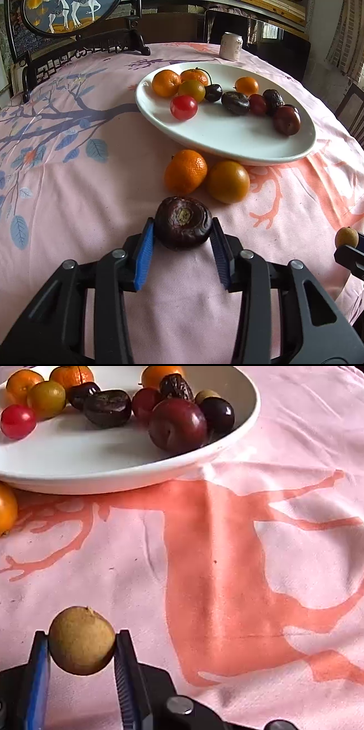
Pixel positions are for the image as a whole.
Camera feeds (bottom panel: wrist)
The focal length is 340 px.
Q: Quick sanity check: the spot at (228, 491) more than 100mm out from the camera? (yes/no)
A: yes
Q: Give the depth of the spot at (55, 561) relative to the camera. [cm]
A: 18.2cm
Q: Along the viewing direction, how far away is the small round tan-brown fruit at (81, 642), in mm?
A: 105mm
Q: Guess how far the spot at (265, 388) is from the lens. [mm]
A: 330mm
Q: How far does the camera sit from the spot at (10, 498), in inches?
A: 7.3in
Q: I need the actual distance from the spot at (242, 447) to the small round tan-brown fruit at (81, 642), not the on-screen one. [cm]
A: 19.8cm
